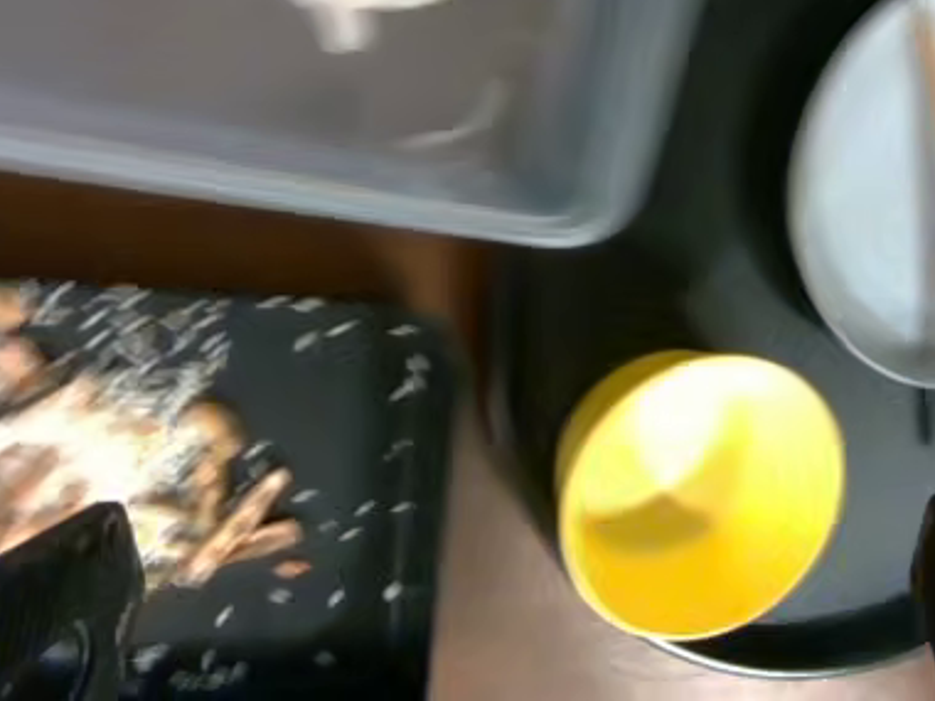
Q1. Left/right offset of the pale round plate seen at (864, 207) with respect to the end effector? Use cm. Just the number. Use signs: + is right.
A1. 14.8

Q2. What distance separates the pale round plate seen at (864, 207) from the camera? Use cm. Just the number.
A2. 35.6

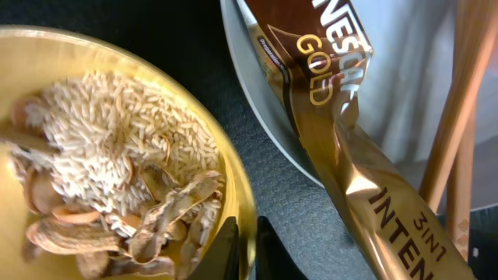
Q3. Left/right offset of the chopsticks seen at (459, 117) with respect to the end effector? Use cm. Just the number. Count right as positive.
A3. 7.9

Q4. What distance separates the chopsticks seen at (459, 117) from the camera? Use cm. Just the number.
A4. 9.2

